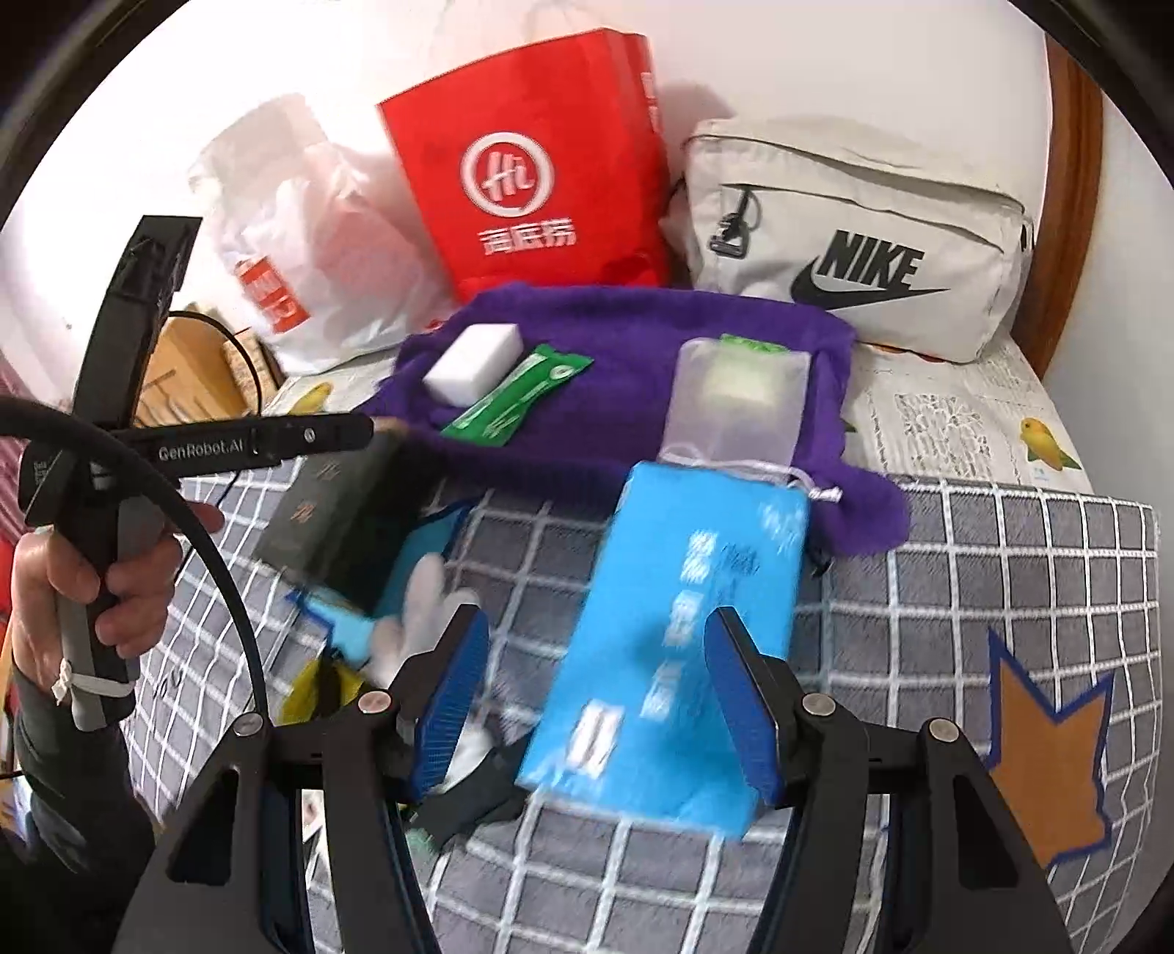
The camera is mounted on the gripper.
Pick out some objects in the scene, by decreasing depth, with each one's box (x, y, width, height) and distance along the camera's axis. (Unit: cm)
white plastic bag: [189, 94, 262, 281], 35.5 cm
white box: [423, 324, 100, 84], 34.7 cm
green packet: [441, 344, 152, 103], 32.4 cm
purple cloth: [362, 284, 547, 272], 30.8 cm
red paper bag: [380, 29, 288, 271], 29.9 cm
white plastic bag: [658, 338, 153, 138], 27.0 cm
white Nike bag: [666, 117, 367, 246], 25.5 cm
white plush toy: [303, 553, 190, 317], 22.2 cm
blue box: [519, 464, 290, 372], 14.9 cm

